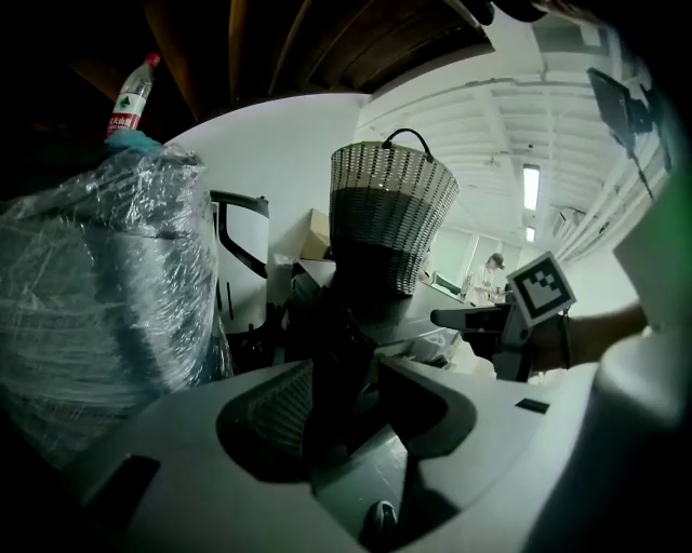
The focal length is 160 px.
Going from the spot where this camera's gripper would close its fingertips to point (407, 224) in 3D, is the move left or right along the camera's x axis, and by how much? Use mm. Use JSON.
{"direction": "right", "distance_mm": 165}

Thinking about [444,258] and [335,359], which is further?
[444,258]

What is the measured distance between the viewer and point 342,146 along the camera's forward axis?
138.5cm

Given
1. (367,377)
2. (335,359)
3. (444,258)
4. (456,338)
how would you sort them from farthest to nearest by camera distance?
1. (444,258)
2. (456,338)
3. (335,359)
4. (367,377)

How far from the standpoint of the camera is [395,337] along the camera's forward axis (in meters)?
0.275

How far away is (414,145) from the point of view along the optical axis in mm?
2022

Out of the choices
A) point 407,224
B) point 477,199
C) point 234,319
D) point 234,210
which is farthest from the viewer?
point 477,199

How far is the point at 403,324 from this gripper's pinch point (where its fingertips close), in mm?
250

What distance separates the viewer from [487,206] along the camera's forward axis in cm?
294.5

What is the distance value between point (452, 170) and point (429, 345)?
3.342m

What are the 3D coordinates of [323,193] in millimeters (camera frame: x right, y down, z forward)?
(-207, -838, 1493)

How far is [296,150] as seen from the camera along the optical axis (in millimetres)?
1168

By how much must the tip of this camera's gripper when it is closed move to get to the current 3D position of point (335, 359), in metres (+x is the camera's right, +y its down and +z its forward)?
(-0.028, 0.125, 0.228)

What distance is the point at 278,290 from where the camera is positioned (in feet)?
4.005

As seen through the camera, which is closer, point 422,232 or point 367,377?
point 367,377

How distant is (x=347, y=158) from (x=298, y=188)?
1.104 metres

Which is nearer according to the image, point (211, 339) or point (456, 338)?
point (211, 339)

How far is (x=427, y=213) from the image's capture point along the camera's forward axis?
1.395 ft

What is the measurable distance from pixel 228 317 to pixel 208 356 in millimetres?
751

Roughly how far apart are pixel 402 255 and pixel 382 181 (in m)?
0.214

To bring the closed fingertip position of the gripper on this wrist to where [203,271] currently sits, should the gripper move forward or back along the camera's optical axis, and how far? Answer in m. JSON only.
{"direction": "forward", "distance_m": 0.131}

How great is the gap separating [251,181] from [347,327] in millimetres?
1372

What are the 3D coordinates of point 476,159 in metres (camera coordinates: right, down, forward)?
(1.943, -1.771, 1.691)

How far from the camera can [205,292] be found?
24.2cm

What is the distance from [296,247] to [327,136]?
112.6 centimetres

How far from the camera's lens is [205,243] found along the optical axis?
26.4 centimetres

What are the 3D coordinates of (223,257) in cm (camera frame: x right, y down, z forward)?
(-64.0, -11.1, 74.0)
